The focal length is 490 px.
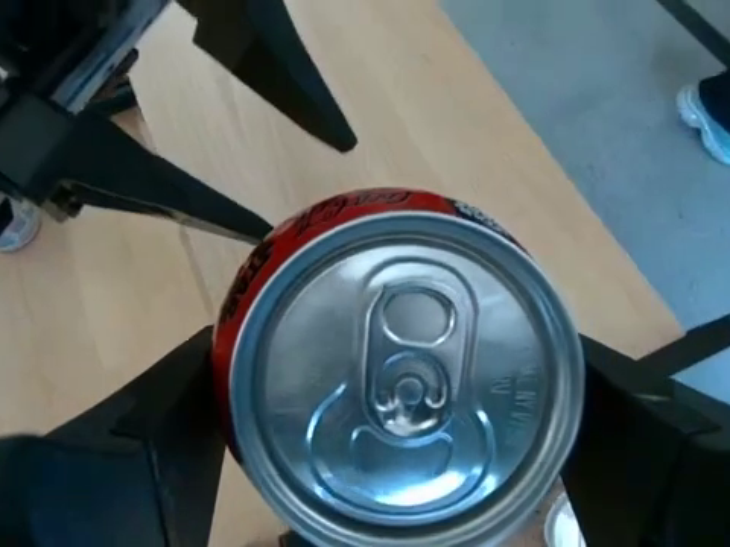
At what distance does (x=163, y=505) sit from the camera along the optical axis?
0.07 metres

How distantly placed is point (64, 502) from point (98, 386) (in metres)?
0.39

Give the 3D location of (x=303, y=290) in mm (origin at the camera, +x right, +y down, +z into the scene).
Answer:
(-9, 3, 74)

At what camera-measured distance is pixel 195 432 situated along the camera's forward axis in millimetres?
78

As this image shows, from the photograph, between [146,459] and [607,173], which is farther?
[607,173]

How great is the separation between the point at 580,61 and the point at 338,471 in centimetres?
163.8

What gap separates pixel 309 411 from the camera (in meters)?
0.07

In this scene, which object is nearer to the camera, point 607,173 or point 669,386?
point 669,386

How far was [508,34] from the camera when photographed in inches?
59.36

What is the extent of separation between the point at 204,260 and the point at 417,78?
0.702ft

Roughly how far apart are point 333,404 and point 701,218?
1452 millimetres

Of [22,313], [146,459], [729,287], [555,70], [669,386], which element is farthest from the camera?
[555,70]

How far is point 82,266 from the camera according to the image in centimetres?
41.8

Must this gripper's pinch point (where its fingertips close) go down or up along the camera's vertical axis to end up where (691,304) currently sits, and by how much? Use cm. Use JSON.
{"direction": "down", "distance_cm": 5.3}

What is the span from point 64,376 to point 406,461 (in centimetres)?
40.4

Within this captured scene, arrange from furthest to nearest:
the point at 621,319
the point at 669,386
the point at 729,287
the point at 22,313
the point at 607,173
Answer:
the point at 607,173, the point at 729,287, the point at 22,313, the point at 621,319, the point at 669,386

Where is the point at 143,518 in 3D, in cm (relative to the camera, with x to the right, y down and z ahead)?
(-2.9, 3.2, 6.2)

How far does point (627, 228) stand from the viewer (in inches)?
49.41

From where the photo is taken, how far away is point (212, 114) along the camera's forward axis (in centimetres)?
33.2

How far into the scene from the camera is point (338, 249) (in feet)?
0.24

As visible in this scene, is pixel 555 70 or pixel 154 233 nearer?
pixel 154 233

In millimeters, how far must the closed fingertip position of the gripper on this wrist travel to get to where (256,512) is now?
285

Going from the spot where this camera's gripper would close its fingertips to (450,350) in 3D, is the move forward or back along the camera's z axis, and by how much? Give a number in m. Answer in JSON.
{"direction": "back", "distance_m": 0.035}

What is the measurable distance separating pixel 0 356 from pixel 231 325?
0.43 m

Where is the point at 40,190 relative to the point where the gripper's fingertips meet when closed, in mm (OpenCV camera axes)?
(-88, -40, 14)

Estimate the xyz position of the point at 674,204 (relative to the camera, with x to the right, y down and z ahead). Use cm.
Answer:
(76.8, -17.2, 127.4)

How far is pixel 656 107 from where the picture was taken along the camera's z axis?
1.38 meters
